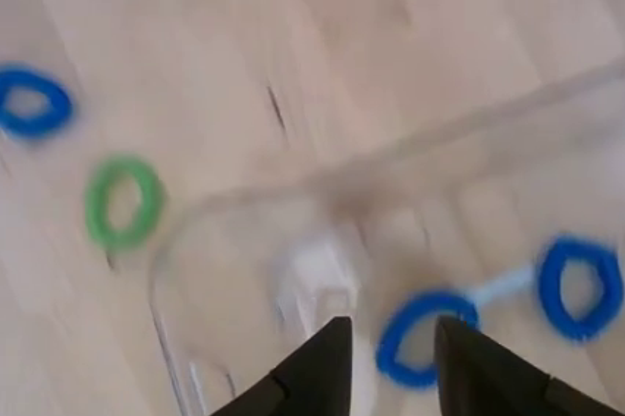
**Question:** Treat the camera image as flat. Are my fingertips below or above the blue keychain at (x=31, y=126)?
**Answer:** The fingertips appear below the blue keychain at (x=31, y=126) in the camera image.

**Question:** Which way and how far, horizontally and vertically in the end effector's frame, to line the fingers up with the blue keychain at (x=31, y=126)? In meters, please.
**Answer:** You'd move 0.204 m left and 0.035 m up.

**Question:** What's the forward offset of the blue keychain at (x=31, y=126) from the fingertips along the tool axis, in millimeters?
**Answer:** 198 mm ahead.

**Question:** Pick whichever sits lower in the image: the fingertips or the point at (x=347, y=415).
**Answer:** The point at (x=347, y=415) is lower in the image.

